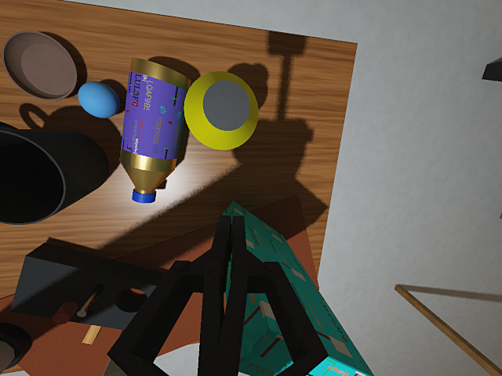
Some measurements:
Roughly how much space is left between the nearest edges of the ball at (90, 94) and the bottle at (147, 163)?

around 16 mm

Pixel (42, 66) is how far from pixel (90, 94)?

around 83 mm

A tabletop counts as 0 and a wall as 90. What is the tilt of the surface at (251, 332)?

around 90 degrees

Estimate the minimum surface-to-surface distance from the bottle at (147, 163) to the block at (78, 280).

around 135 mm

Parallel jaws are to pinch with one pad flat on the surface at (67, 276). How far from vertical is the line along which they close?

around 0 degrees

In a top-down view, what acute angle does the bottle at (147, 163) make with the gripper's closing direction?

around 75 degrees

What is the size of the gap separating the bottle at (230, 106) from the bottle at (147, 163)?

around 11 mm

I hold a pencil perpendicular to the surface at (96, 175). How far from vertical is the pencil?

around 88 degrees

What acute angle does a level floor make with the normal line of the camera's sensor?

around 70 degrees

